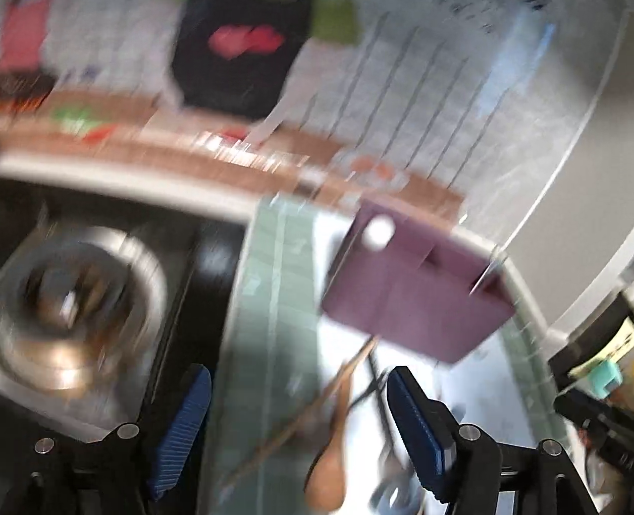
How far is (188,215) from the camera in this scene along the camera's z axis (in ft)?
1.148

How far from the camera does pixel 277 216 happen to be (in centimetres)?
41.7

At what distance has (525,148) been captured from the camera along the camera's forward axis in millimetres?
401

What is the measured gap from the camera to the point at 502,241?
1.709 feet

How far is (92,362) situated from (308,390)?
0.577ft

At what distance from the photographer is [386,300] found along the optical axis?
273 mm

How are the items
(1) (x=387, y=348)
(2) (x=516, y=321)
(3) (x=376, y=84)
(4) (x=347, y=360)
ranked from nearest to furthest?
(4) (x=347, y=360)
(1) (x=387, y=348)
(3) (x=376, y=84)
(2) (x=516, y=321)

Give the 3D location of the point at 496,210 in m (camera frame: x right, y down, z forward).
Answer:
(0.316, -0.089, 0.478)

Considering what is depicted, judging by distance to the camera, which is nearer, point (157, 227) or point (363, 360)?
point (363, 360)

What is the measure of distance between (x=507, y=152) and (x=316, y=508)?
20.54 inches

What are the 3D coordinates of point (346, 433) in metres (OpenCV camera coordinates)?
(0.026, 0.142, 0.223)

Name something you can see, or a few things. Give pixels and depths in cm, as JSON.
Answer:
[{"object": "purple utensil box", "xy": [418, 293], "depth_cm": 26.1}, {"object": "wooden spoon", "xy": [333, 455], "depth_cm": 19.9}, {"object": "steel burner", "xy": [64, 318], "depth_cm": 17.0}]

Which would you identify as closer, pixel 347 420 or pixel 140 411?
pixel 140 411

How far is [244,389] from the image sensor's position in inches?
8.55

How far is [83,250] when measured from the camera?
0.215 metres

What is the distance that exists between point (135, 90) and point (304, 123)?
242 millimetres

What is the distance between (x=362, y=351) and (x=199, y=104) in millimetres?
365

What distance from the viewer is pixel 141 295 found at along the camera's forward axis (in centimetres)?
24.1
